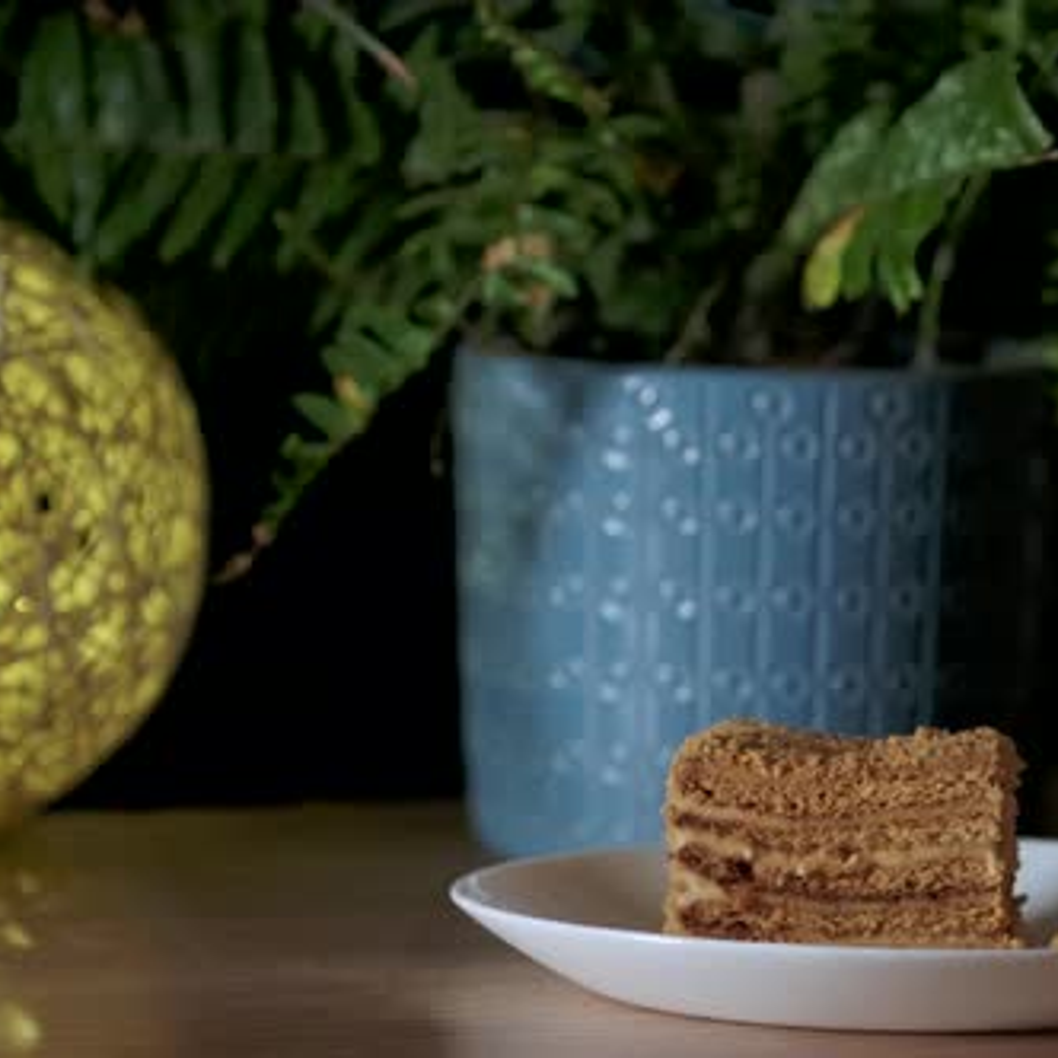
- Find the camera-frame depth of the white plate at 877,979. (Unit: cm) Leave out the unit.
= 95.1
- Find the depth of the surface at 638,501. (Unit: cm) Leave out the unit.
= 114.0
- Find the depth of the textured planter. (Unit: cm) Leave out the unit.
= 113.6
